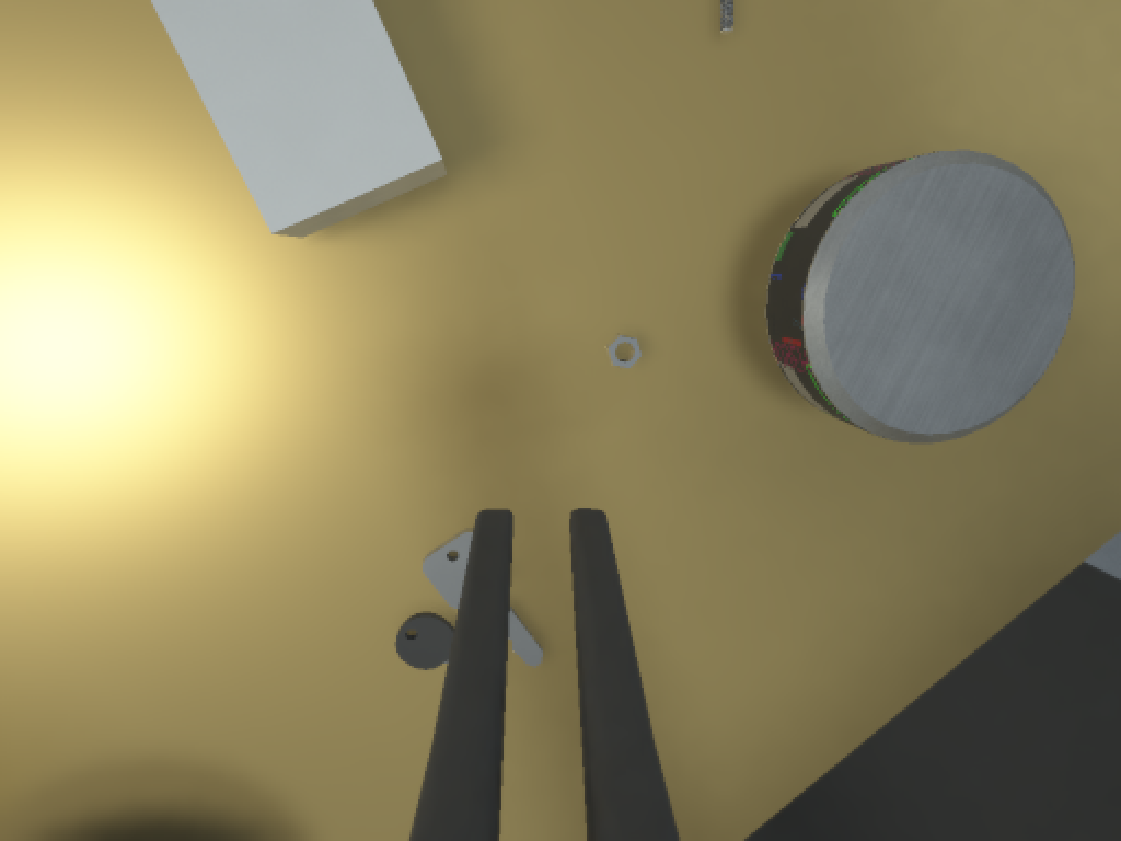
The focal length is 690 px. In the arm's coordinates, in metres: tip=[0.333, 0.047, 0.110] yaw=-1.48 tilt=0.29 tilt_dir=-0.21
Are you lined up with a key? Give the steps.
Key: at (449, 588)
Spot straight below the gripper: (513, 411)
Offset right in the picture ≈ -0.022 m
Offset up in the picture ≈ -0.059 m
Picture right, in the arm's axes = (cos(yaw), sin(yaw)) = (cos(-1.48), sin(-1.48)) = (0.091, -0.996)
Picture up, in the arm's axes = (-sin(yaw), cos(yaw)) = (0.996, 0.091)
Move = offset right × picture right + offset up × picture up = -0.022 × (0.091, -0.996) + (-0.059) × (0.996, 0.091) = (-0.061, 0.017) m
Target = tip + move = (0.333, 0.047) + (-0.061, 0.017) = (0.272, 0.064) m
Distance to move = √((-0.061)² + 0.017²) = 0.063 m
Lined up (within 0.02 m)? 0.063 ≥ 0.02, so no
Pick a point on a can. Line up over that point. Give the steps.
Can: at (922, 294)
Spot straight below the gripper: (513, 411)
Offset right in the picture ≈ 0.115 m
Offset up in the picture ≈ 0.040 m
Picture right, in the arm's axes = (cos(yaw), sin(yaw)) = (cos(-1.48), sin(-1.48)) = (0.091, -0.996)
Picture up, in the arm's axes = (-sin(yaw), cos(yaw)) = (0.996, 0.091)
Move = offset right × picture right + offset up × picture up = 0.115 × (0.091, -0.996) + 0.040 × (0.996, 0.091) = (0.050, -0.111) m
Target = tip + move = (0.333, 0.047) + (0.050, -0.111) = (0.383, -0.064) m
Distance to move = √(0.050² + (-0.111)²) = 0.122 m
Lined up before the move (within 0.02 m)? 0.122 ≥ 0.02, so no
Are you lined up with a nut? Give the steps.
Nut: at (633, 351)
Spot straight below the gripper: (513, 411)
Offset right in the picture ≈ 0.039 m
Offset up in the picture ≈ 0.021 m
Picture right, in the arm's axes = (cos(yaw), sin(yaw)) = (cos(-1.48), sin(-1.48)) = (0.091, -0.996)
Picture up, in the arm's axes = (-sin(yaw), cos(yaw)) = (0.996, 0.091)
Move = offset right × picture right + offset up × picture up = 0.039 × (0.091, -0.996) + 0.021 × (0.996, 0.091) = (0.024, -0.037) m
Target = tip + move = (0.333, 0.047) + (0.024, -0.037) = (0.357, 0.010) m
Distance to move = √(0.024² + (-0.037)²) = 0.044 m
Lined up (within 0.02 m)? 0.044 ≥ 0.02, so no
